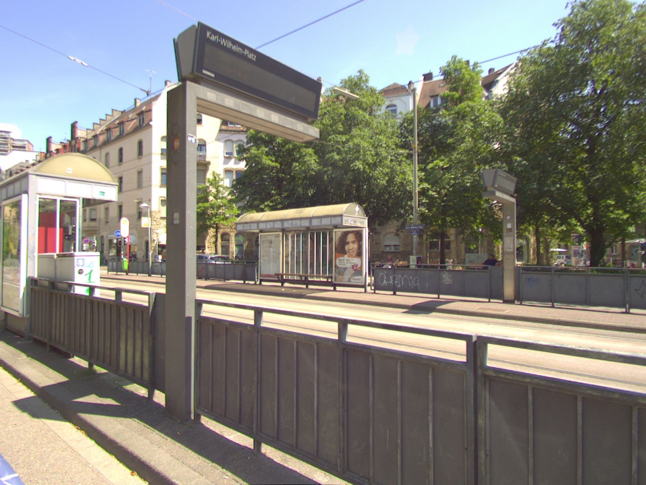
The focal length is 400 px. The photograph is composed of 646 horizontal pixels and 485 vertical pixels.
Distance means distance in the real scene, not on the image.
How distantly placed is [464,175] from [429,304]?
12.3m

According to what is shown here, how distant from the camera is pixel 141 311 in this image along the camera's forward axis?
398 inches

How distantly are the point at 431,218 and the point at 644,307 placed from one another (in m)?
19.5

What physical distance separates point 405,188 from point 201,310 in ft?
53.7

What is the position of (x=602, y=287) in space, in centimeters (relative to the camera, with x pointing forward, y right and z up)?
(966, 636, -101)

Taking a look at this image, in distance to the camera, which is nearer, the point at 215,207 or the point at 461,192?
the point at 461,192

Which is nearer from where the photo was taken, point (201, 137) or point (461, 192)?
point (201, 137)

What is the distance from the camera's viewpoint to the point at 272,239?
16.2 meters

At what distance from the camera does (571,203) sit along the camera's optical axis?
723 inches

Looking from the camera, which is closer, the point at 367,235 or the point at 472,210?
the point at 367,235

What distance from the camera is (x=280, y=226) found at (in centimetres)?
1423

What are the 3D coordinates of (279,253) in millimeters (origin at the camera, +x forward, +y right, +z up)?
(15845, -1731, -417)

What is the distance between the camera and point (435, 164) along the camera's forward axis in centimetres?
2439

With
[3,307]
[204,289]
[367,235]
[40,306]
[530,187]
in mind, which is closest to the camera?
[40,306]

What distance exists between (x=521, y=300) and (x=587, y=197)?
471 inches

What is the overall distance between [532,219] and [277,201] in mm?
15840

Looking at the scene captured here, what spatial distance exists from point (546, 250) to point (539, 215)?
90.8ft

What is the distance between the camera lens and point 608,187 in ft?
57.7

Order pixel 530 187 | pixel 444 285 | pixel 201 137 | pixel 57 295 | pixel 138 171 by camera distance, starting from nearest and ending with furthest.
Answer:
pixel 201 137
pixel 57 295
pixel 444 285
pixel 530 187
pixel 138 171

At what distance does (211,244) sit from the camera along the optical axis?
4459 cm

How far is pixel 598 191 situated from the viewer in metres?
19.3

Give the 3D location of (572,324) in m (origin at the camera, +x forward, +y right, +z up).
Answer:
(8.30, 4.90, -1.57)

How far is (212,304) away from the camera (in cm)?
1163
